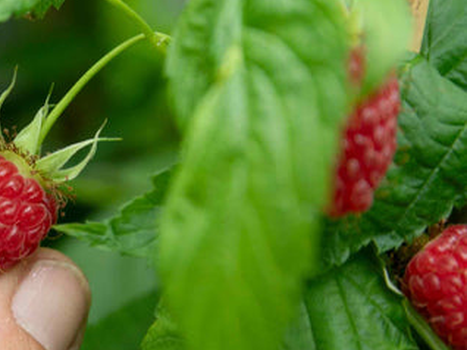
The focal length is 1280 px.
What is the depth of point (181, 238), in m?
0.178
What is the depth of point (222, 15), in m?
0.196
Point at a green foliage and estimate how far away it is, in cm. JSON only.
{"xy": [248, 165], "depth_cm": 18.0}
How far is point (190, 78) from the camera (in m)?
0.195
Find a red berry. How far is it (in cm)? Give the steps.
Position in the image: (366, 146)
Edges: (350, 212), (389, 78)
Size in pixels = sqrt((389 - 350)^2 + (212 - 78)^2) = 140 px
Physical size ≈ 2.3 cm
Distance = focal length * physical size / size in pixels = 1280 * 2.3 / 140 = 21.0 cm
